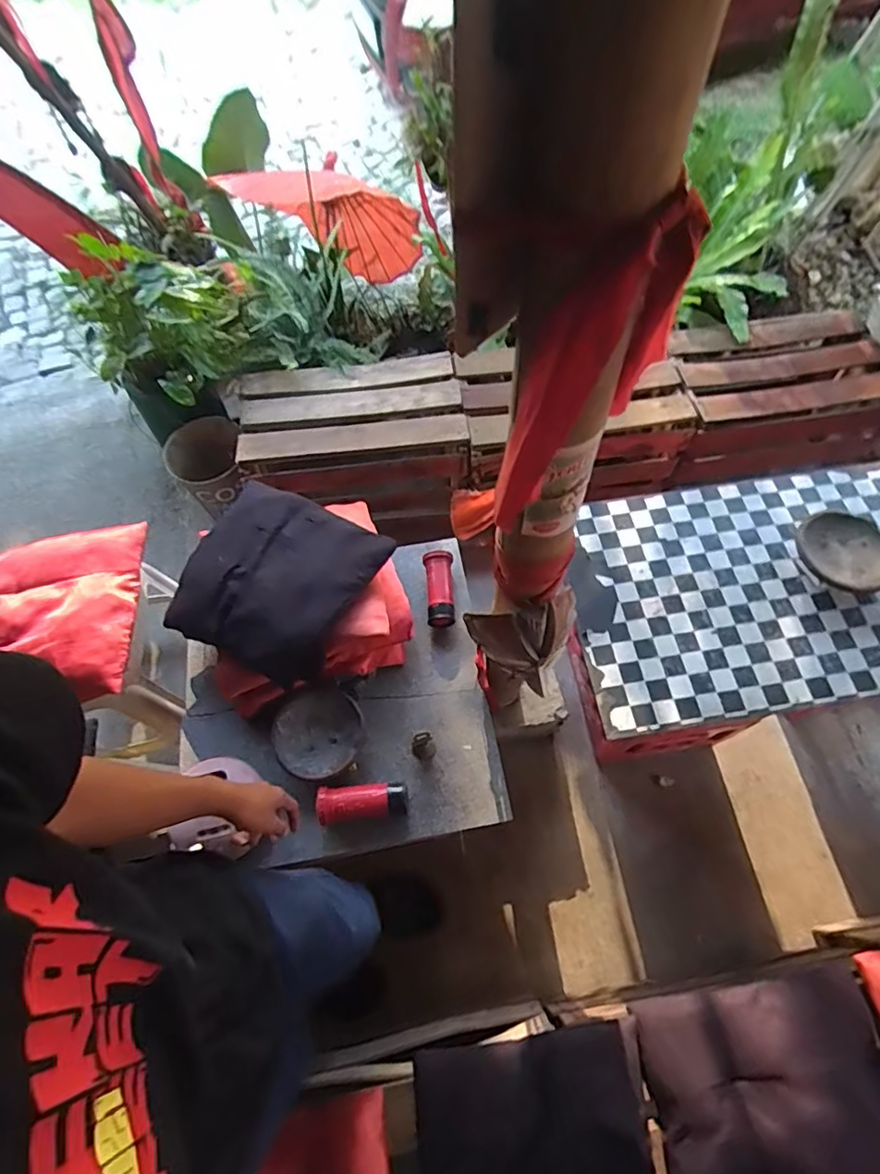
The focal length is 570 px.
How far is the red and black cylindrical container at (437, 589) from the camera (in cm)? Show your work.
Edge pixels: (437, 550), (441, 629)
Real size ≈ 16.8 cm
Apparent size = sqrt((441 - 437)^2 + (629 - 550)^2) = 79 px
Depth = focal length * real size / apparent size = 570 * 16.8 / 79 = 121.2 cm
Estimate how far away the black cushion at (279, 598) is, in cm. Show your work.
Edge pixels: (319, 505), (233, 663)
Real size ≈ 34.1 cm
Apparent size = sqrt((319 - 233)^2 + (663 - 505)^2) = 180 px
Depth = focal length * real size / apparent size = 570 * 34.1 / 180 = 108.0 cm
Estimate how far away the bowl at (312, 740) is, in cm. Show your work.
Edge pixels: (317, 686), (317, 784)
Real size ≈ 18.3 cm
Apparent size = 784 - 686 = 98 px
Depth = focal length * real size / apparent size = 570 * 18.3 / 98 = 106.4 cm
